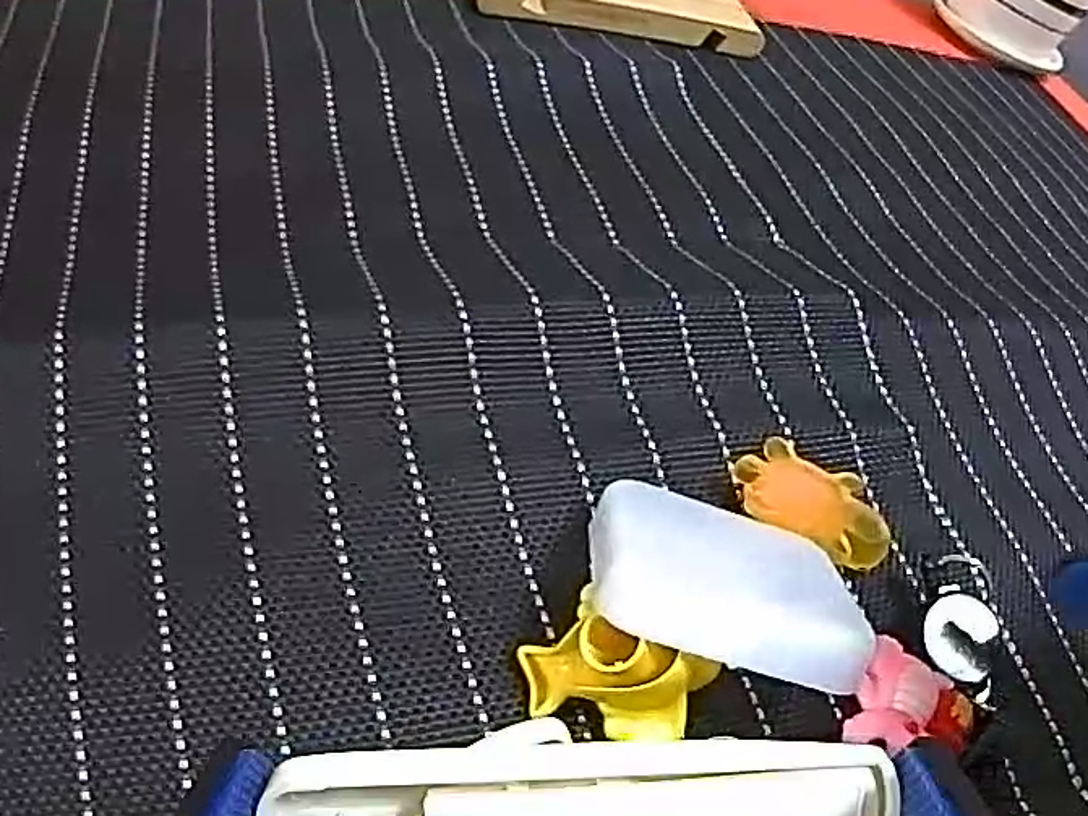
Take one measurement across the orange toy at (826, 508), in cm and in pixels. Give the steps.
Real span ~ 4.5 cm
Edges: (735, 458), (890, 543)
Apparent span = sqrt((890 - 735)**2 + (543 - 458)**2) = 177 px
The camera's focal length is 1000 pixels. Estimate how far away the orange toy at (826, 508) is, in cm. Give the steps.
Depth = focal length * real span / apparent span = 1000 * 4.5 / 177 = 25.4 cm
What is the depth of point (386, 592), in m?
0.207
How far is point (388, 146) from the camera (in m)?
0.298
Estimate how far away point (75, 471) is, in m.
0.200
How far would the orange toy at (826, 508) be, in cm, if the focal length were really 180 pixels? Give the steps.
Depth = focal length * real span / apparent span = 180 * 4.5 / 177 = 4.6 cm
